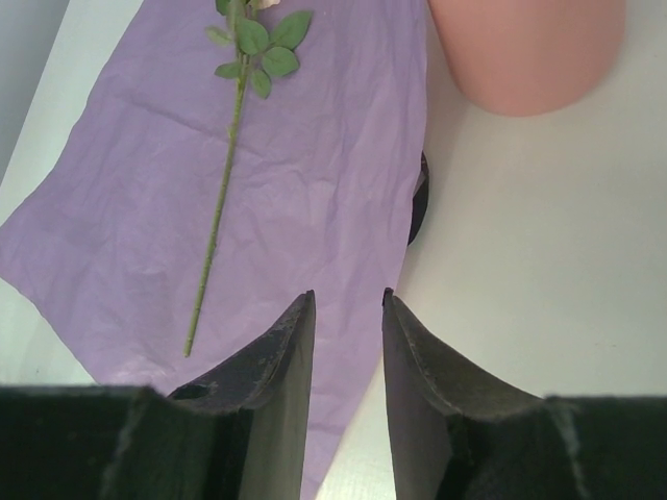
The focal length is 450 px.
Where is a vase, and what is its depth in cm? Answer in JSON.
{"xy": [532, 49], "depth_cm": 26.7}
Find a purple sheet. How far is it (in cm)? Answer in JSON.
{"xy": [96, 249], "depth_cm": 49.7}
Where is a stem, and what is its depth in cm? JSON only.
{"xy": [246, 63], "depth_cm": 47.3}
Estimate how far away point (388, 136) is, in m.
0.333
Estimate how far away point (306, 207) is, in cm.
40.0
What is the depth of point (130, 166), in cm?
52.4
